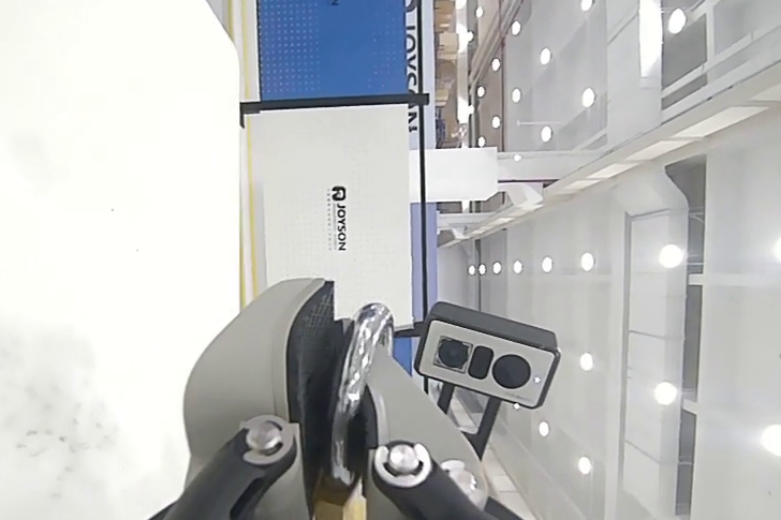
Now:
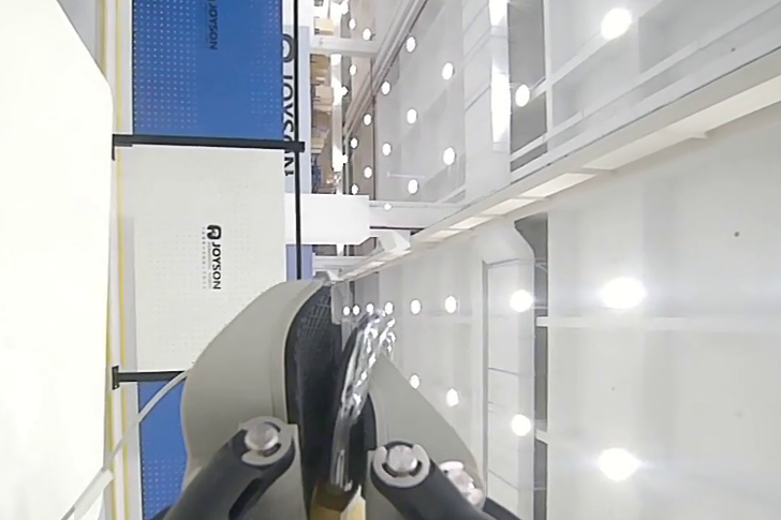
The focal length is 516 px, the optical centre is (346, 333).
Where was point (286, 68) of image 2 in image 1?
[409, 17]
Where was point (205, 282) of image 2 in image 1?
[331, 244]
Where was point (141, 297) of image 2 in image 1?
[270, 260]
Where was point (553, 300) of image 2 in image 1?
[709, 255]
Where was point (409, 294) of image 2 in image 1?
[540, 251]
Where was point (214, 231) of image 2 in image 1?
[338, 192]
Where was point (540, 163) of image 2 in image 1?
[697, 98]
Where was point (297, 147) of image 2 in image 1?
[421, 100]
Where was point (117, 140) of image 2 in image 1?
[245, 108]
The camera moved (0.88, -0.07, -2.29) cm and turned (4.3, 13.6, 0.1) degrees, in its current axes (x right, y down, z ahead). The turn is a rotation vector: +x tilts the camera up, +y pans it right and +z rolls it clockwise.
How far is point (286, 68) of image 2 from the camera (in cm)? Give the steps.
In image 1: (409, 17)
Lens distortion: small
Corrected for the turn = (409, 17) rotated by (-4.3, -13.6, -0.1) degrees = (285, 68)
Disparity in x = 285 - 286 = -1 px, too small to triangulate
Depth: about 311.7 cm
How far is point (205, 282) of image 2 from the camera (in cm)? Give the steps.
In image 1: (331, 244)
Lens distortion: small
Corrected for the turn = (331, 244) rotated by (-4.3, -13.6, -0.1) degrees = (206, 281)
Disparity in x = 206 - 205 = 1 px, too small to triangulate
Depth: about 306.5 cm
